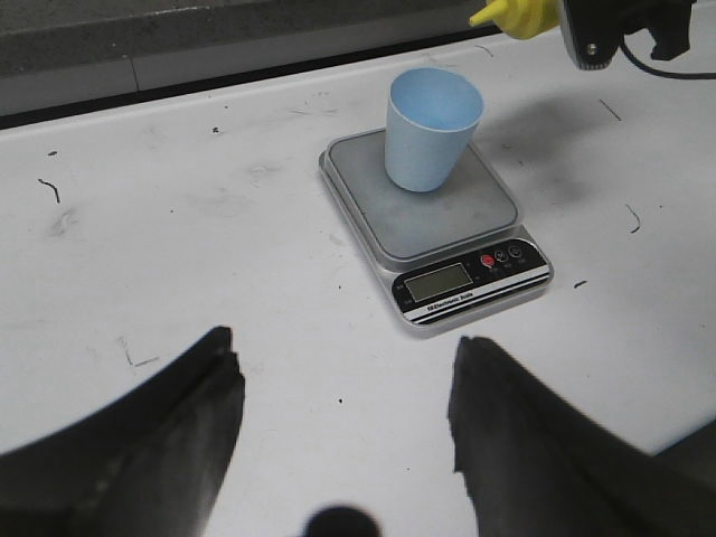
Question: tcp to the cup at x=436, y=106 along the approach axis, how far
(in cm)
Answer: About 37.1 centimetres.

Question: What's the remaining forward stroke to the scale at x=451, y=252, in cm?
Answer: That'd be 32.9 centimetres.

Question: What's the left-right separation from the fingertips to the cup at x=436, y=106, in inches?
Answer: From here, 2.8 inches to the right.

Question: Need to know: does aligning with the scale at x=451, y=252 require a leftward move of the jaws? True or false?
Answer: False

